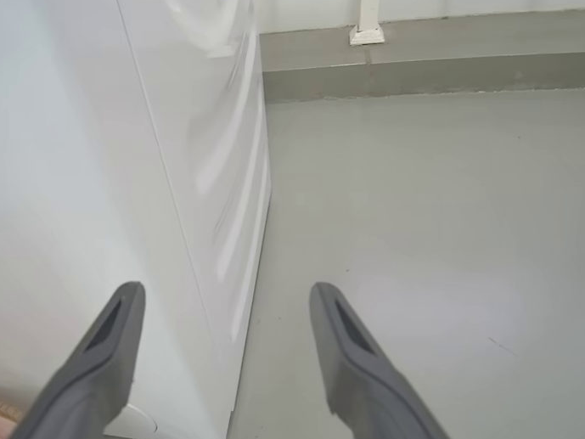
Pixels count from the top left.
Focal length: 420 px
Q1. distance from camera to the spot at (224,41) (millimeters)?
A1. Approximately 367 millimeters.

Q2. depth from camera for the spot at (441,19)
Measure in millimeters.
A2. It's roughly 1136 millimeters from the lens.

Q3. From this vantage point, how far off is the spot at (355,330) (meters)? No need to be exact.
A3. Roughly 0.09 meters from the viewpoint.

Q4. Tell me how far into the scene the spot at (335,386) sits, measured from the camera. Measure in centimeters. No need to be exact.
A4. Estimated at 9 centimeters.

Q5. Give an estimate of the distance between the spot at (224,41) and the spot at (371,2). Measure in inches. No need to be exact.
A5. Best guess: 30 inches.

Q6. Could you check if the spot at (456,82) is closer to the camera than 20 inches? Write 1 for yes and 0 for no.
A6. 0

